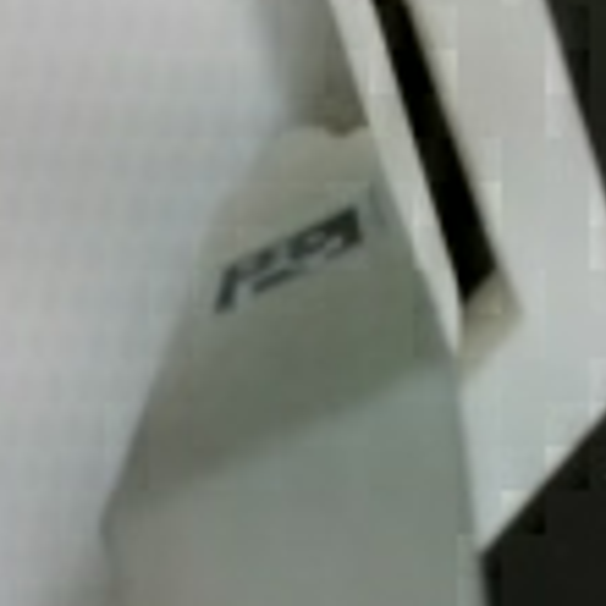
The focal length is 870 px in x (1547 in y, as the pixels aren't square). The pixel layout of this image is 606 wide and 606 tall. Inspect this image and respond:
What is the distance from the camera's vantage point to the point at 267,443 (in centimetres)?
7.1

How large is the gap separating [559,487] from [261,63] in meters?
0.09

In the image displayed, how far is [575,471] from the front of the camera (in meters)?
0.21

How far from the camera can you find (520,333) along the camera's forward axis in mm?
175

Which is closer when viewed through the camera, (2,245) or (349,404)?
(349,404)

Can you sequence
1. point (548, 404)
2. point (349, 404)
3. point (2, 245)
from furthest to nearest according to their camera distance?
point (2, 245), point (548, 404), point (349, 404)

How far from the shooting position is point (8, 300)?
0.655 ft

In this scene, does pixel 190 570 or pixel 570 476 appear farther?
pixel 570 476

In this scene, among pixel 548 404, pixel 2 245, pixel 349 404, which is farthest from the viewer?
pixel 2 245

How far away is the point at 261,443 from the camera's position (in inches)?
2.80

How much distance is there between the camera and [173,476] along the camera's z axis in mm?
72

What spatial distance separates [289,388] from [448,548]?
1.7 cm

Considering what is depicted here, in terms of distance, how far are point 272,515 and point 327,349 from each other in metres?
0.01

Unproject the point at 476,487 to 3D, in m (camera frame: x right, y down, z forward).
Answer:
(0.036, 0.022, 0.179)

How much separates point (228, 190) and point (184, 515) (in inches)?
5.06

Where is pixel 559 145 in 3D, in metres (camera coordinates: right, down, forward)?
(0.051, -0.018, 0.170)

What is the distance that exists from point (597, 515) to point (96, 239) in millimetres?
124

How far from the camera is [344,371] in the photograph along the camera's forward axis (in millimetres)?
77

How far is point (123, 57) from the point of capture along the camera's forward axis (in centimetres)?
19.3

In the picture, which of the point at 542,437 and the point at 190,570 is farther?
the point at 542,437

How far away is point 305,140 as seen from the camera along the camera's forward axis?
19.0cm

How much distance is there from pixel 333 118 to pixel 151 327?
0.161ft

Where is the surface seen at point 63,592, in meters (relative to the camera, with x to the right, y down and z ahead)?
(-0.056, 0.038, 0.208)
